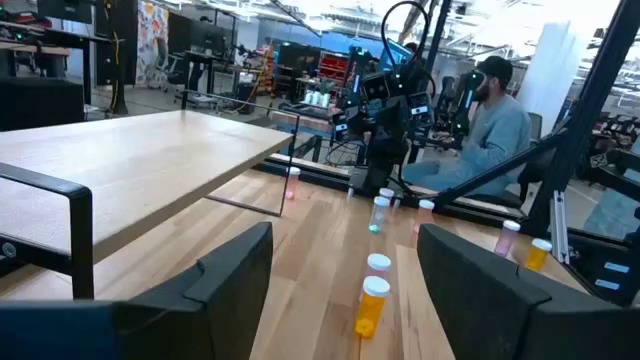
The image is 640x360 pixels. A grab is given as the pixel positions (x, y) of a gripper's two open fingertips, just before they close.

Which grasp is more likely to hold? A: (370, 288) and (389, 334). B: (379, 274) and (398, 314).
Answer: A

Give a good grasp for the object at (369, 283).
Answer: [[348, 300], [391, 316]]

